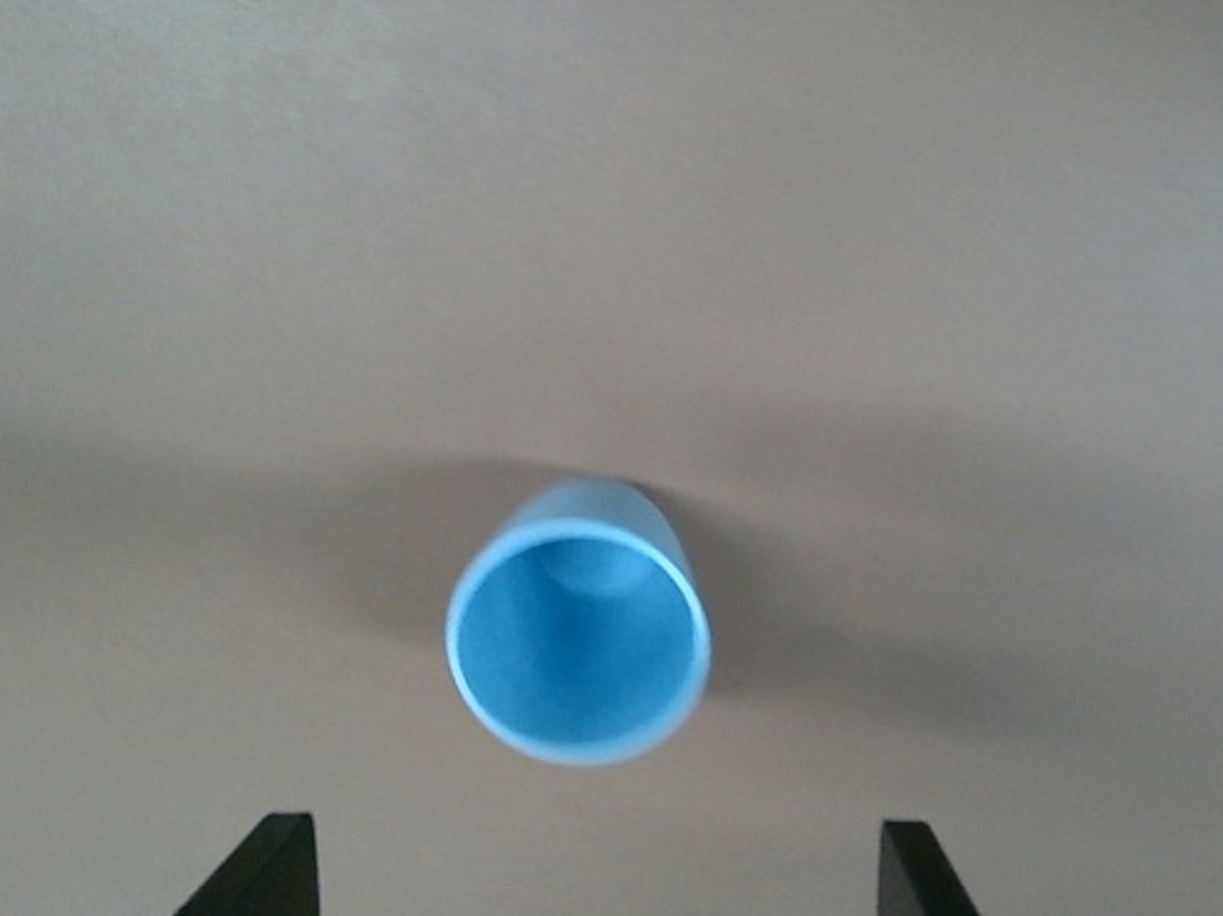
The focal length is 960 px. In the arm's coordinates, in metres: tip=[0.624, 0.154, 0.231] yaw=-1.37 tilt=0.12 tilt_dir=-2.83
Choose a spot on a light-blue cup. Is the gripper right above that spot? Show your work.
Light-blue cup: pixel (578, 622)
Spot straight below the gripper: (629, 506)
Error right in the picture ≈ -0.021 m
Error up in the picture ≈ -0.043 m
Picture right, in the arm's axes = (cos(yaw), sin(yaw)) = (cos(-1.37), sin(-1.37)) = (0.199, -0.980)
Picture up, in the arm's axes = (-sin(yaw), cos(yaw)) = (0.980, 0.199)
Move = error right × picture right + error up × picture up = -0.021 × (0.199, -0.980) + (-0.043) × (0.980, 0.199) = (-0.046, 0.012) m
New position = tip + move = (0.624, 0.154) + (-0.046, 0.012) = (0.578, 0.166) m
Distance to move = √((-0.046)² + 0.012²) = 0.048 m
Lined up (within 0.02 m)? 0.048 ≥ 0.02, so no
